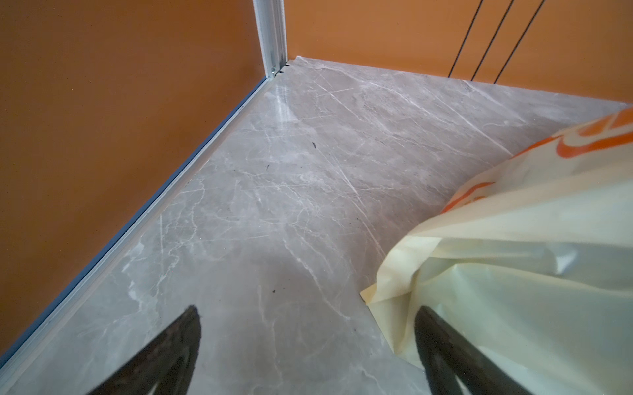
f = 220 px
**Which one is closer to the lens, the crinkled cream plastic bag at pixel (x=513, y=273) or the aluminium post at pixel (x=272, y=34), in this image?**
the crinkled cream plastic bag

**Which one is closer to the lens, point (x=77, y=216) or point (x=538, y=344), in this image?**
point (x=538, y=344)

**Which one is closer to the lens, point (x=492, y=103) or point (x=404, y=256), in this image?**
point (x=404, y=256)

**Which one is closer to the lens, point (x=311, y=265) or point (x=568, y=326), in this image?**
point (x=568, y=326)

**What's the camera's distance to point (x=569, y=54)?**
32.5 cm

**What is the true 3D distance from the crinkled cream plastic bag at pixel (x=513, y=273) to the aluminium post at pixel (x=272, y=34)?**
47.8 cm

**What is the Euclidean distance between point (x=569, y=54) and point (x=538, y=344)?**
44.1 cm

